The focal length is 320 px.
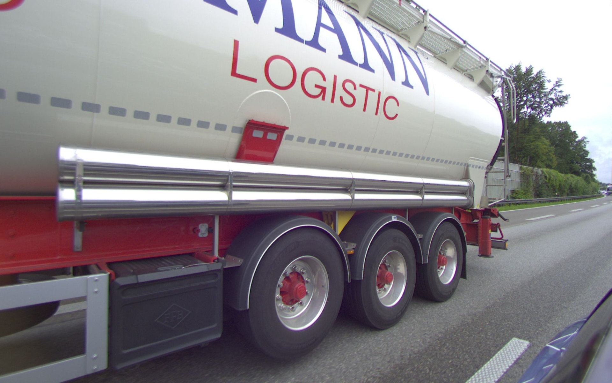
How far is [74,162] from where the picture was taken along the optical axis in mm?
1908

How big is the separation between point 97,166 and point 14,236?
1.92 ft

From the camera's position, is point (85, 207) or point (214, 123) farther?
point (214, 123)

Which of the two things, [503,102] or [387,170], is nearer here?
[387,170]

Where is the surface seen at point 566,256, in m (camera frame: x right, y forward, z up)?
(6.03, 7.21, -1.49)

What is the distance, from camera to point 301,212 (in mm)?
2970

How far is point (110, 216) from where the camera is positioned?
7.06 feet

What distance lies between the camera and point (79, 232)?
2.06 metres

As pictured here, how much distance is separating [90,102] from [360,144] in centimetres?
230

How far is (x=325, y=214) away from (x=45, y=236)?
7.66ft

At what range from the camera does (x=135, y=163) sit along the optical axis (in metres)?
2.10

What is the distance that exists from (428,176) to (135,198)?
3.67 m

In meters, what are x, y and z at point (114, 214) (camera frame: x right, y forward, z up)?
(-1.29, 2.18, -0.18)

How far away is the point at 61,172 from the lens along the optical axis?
6.38 ft

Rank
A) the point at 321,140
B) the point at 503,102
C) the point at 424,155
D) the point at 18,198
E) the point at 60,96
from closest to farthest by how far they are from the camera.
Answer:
the point at 60,96 → the point at 18,198 → the point at 321,140 → the point at 424,155 → the point at 503,102

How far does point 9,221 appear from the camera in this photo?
1.84m

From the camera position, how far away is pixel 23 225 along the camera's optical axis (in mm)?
1880

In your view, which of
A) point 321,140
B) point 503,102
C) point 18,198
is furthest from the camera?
point 503,102

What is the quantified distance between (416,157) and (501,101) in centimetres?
290

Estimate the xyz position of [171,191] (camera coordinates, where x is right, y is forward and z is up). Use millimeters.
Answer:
(-1588, 3853, -37)

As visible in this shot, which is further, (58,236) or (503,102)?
(503,102)

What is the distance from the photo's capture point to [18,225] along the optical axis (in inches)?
73.6

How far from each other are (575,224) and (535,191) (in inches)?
1173
